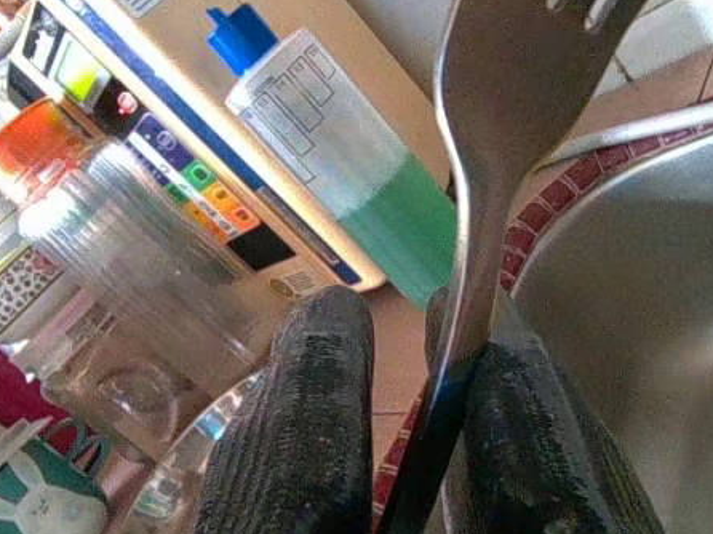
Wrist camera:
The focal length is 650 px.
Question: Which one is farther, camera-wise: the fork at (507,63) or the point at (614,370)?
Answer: The point at (614,370)

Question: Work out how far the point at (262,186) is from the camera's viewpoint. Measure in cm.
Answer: 39.2 cm

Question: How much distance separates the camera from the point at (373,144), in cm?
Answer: 34.0 cm

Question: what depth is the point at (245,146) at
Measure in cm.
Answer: 37.0 cm

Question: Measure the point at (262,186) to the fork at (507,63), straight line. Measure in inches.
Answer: 12.5 in

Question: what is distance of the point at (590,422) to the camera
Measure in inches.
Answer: 2.7 in

